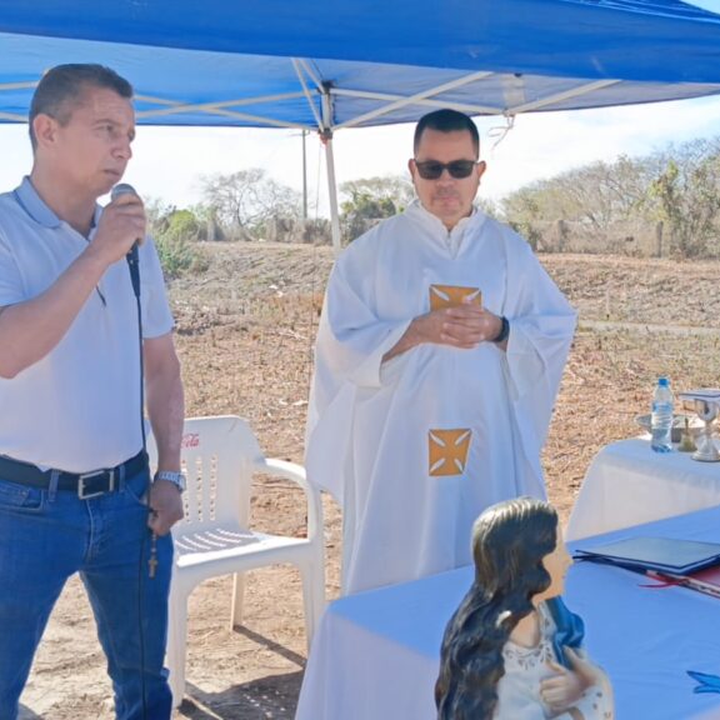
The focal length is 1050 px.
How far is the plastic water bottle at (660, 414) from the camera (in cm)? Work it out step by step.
Edges: (664, 376), (660, 451)
Real size ≈ 24.8 cm
Apparent size = √((664 − 660)² + (451 − 376)²) = 75 px
Distance from the camera = focal length × real size ÷ apparent size = 1050 × 24.8 ÷ 75 = 347.2 cm
